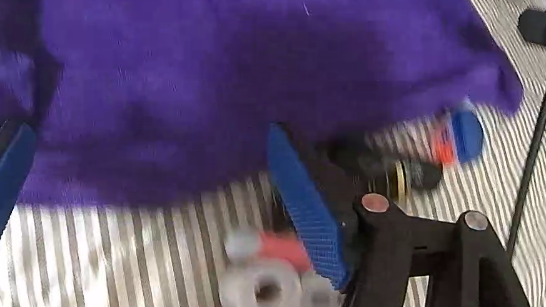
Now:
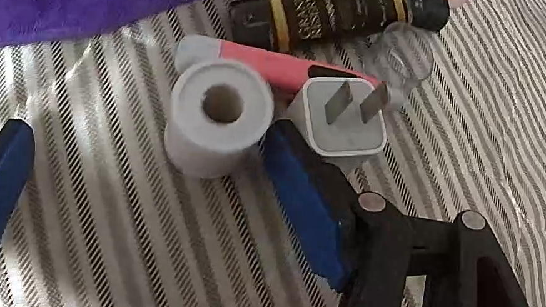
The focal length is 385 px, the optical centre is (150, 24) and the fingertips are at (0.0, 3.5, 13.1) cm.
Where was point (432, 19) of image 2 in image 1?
[429, 184]
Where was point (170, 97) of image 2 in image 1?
[225, 272]
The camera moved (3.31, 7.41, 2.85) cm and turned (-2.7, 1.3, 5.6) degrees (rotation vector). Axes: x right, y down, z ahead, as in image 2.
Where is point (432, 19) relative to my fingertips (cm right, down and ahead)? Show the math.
Match in image 1: (429, 184)
Lens distortion: too large to triangulate
Estimated depth ≈ 14.4 cm
Right of the camera ≈ 13.1 cm
Down from the camera ≈ -0.2 cm
Offset = (right, down, depth) - fingertips = (13.1, -0.2, 14.4) - (0.0, 3.5, 13.1) = (13.1, -3.7, 1.3) cm
If I closed now, would that point be between the fingertips? no
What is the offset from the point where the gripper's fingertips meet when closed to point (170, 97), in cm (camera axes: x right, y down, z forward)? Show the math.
Match in image 1: (225, 272)
Lens distortion: too large to triangulate
Estimated depth ≈ 13.3 cm
Right of the camera = (x - centre x) * depth / focal length = (170 - 150) * 13.3 / 385 = 0.7 cm
Down from the camera = (y - centre y) * depth / focal length = (97 - 24) * 13.3 / 385 = 2.5 cm
Offset = (right, down, depth) - fingertips = (0.7, 2.5, 13.3) - (0.0, 3.5, 13.1) = (0.7, -1.0, 0.2) cm
If I closed now, would that point be between the fingertips? yes
